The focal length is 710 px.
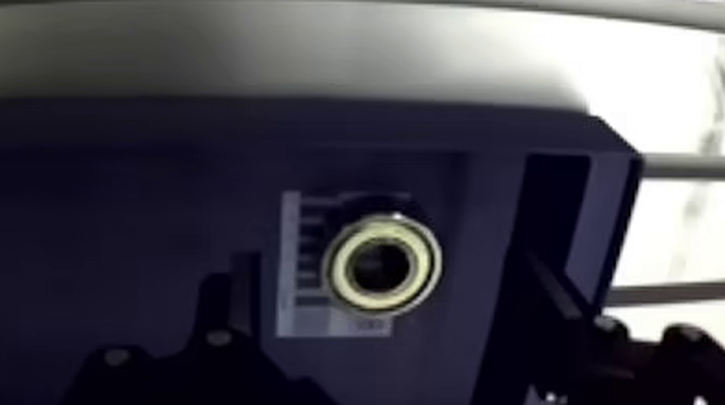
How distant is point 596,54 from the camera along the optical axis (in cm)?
19.4

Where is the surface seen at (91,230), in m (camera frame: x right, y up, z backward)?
(-0.077, -0.008, -0.191)

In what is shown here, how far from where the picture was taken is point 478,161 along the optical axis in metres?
0.197

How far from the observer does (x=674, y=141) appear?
0.211 m

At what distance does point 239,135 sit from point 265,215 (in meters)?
0.040

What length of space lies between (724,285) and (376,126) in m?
0.166

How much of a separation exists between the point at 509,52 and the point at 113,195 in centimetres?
11.6

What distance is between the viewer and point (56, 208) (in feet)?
0.614

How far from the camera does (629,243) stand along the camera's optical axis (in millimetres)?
227

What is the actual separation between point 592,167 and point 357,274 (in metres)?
0.072

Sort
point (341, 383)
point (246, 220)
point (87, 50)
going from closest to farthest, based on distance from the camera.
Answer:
point (87, 50) → point (246, 220) → point (341, 383)

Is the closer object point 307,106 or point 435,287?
point 307,106

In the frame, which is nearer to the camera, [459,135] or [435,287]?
[459,135]

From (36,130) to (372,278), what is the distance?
0.330ft

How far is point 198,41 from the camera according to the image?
0.578 feet

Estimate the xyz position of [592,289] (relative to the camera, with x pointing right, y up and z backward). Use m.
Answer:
(0.067, -0.025, -0.196)

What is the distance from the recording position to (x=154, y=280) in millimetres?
202

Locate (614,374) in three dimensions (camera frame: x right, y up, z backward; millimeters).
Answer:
(45, -29, -116)

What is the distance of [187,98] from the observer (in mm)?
181

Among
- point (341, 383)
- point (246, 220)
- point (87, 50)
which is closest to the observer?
point (87, 50)

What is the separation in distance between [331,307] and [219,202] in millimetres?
48

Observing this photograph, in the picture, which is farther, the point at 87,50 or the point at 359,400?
the point at 359,400

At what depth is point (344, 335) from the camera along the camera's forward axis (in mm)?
220
